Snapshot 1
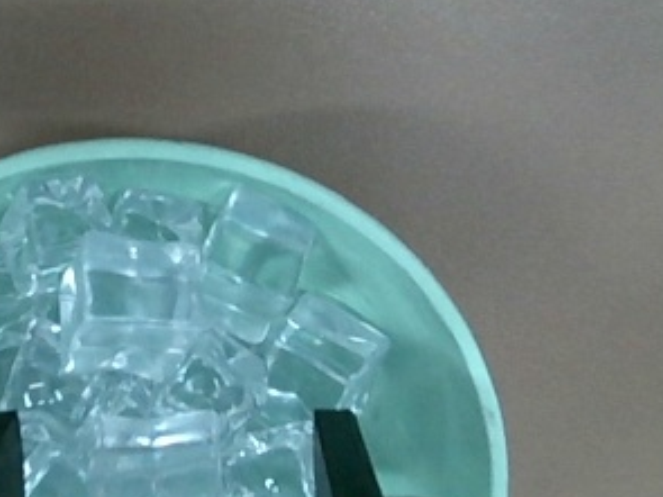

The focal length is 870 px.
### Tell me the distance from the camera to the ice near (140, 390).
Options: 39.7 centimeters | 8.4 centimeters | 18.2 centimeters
18.2 centimeters

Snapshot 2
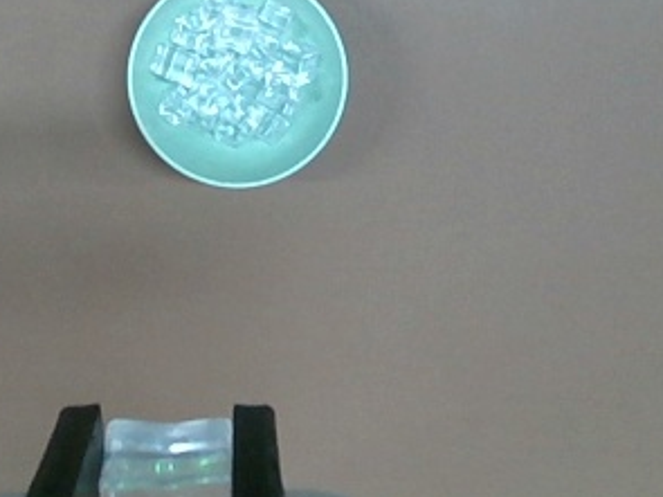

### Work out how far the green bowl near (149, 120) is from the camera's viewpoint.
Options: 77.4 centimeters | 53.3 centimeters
53.3 centimeters

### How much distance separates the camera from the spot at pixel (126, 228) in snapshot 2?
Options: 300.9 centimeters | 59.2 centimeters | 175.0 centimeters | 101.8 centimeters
59.2 centimeters

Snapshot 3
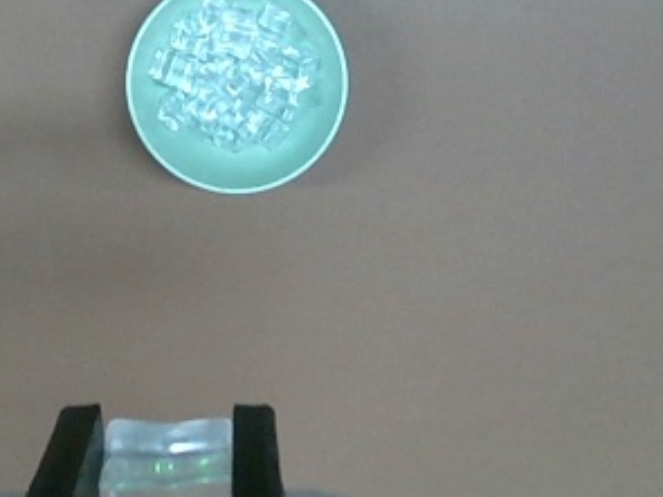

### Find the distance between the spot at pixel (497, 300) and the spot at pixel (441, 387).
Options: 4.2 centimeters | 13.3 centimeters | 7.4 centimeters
7.4 centimeters

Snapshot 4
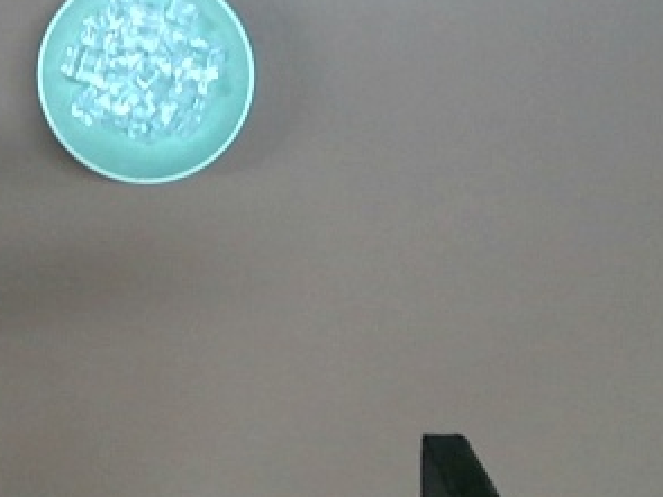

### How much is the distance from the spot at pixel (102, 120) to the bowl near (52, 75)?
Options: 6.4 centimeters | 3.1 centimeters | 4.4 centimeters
4.4 centimeters

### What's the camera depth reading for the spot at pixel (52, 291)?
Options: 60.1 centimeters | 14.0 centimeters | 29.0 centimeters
60.1 centimeters

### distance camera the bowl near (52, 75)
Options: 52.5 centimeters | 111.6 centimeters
52.5 centimeters

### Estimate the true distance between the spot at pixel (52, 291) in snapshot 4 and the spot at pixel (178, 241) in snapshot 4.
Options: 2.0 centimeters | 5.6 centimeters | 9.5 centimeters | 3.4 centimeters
9.5 centimeters

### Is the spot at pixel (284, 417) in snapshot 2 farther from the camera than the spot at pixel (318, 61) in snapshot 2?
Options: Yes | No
Yes

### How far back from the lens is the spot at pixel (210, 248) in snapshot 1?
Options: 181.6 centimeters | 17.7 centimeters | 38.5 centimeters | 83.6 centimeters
17.7 centimeters

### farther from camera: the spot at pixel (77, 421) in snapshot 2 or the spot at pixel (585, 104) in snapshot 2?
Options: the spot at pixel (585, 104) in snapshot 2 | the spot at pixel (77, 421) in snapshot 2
the spot at pixel (585, 104) in snapshot 2

